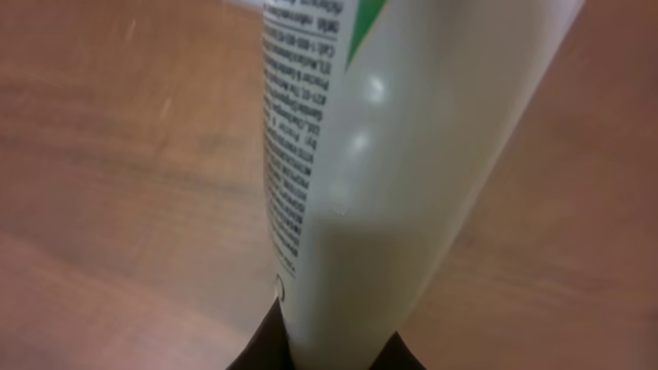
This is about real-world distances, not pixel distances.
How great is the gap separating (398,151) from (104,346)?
0.244 meters

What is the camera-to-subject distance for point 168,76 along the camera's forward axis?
0.726 feet

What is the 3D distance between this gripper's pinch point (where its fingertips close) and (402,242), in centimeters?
13.6

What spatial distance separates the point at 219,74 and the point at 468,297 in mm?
221

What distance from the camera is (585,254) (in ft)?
0.703

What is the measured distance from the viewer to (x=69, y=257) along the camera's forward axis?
0.230 metres

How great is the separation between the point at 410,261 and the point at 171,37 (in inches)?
8.57

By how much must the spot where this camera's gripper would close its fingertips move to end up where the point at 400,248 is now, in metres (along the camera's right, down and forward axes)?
(0.049, 0.008, 0.126)

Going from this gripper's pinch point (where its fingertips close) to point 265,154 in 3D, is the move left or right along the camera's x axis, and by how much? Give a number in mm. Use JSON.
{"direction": "left", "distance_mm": 40}

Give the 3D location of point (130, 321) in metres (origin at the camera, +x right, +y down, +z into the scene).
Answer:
(-0.136, 0.096, 0.230)

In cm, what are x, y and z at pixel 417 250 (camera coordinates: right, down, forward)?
(6.0, 4.4, 21.9)

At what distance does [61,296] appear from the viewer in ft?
0.758

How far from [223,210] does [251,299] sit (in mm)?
63

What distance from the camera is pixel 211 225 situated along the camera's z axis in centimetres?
22.4

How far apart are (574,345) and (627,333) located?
0.034 metres

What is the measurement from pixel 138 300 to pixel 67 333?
5.8 cm

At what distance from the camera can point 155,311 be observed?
229 millimetres

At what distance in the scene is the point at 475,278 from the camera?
218mm

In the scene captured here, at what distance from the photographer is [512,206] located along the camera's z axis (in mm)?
215

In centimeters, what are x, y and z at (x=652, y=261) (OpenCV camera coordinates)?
(21.0, 5.0, 21.3)

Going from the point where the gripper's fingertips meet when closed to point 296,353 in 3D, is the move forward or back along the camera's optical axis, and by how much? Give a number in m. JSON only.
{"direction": "back", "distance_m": 0.034}

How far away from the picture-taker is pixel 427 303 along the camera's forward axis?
0.220 meters
